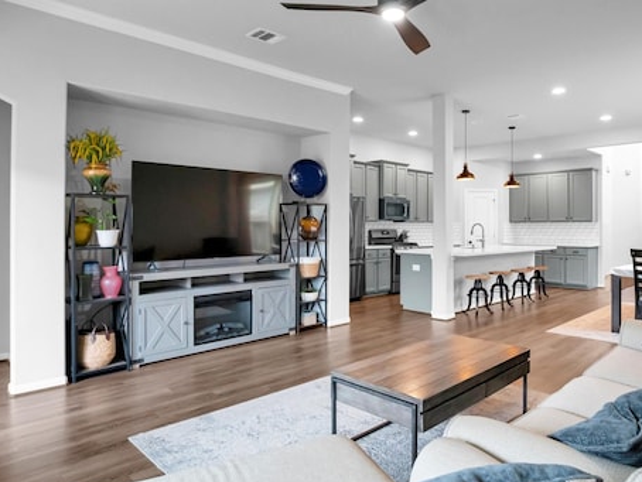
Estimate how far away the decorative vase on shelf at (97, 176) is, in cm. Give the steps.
Edges: (97, 162), (97, 193)
Physical span ≈ 25.2 cm
Span in pixels = 193 − 162 = 31 px
Focal length ≈ 490 px
Distance = focal length × physical span ÷ span in pixels = 490 × 25.2 ÷ 31 = 398.3 cm
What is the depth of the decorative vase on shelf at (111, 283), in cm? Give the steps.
Edges: (111, 265), (111, 298)
Physical span ≈ 27.8 cm
Span in pixels = 298 − 265 = 33 px
Distance = focal length × physical span ÷ span in pixels = 490 × 27.8 ÷ 33 = 412.8 cm
